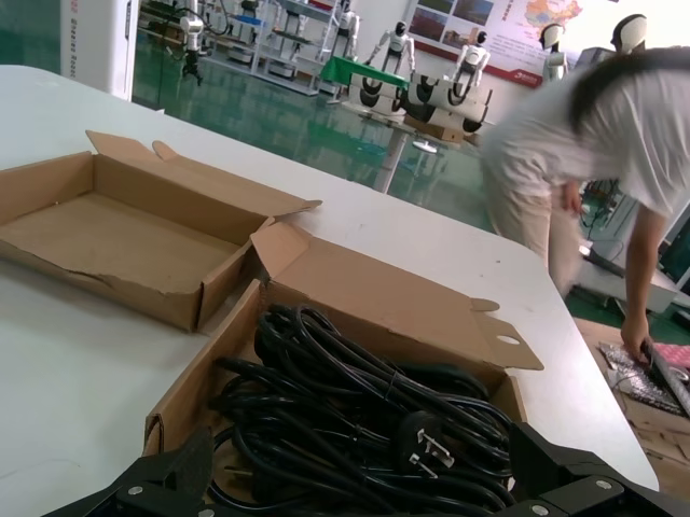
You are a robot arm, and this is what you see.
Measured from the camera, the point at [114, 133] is 723 mm away.
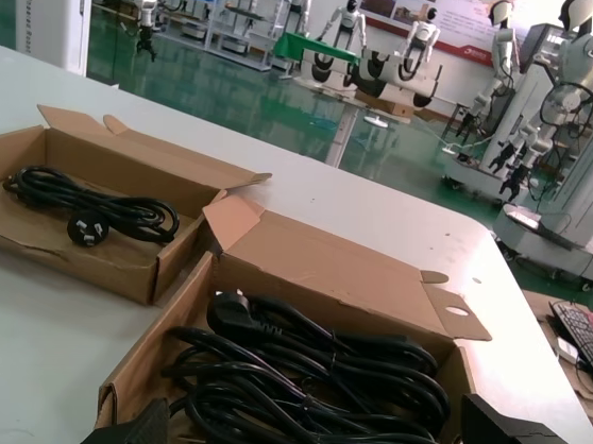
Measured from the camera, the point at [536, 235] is 2523 mm away.
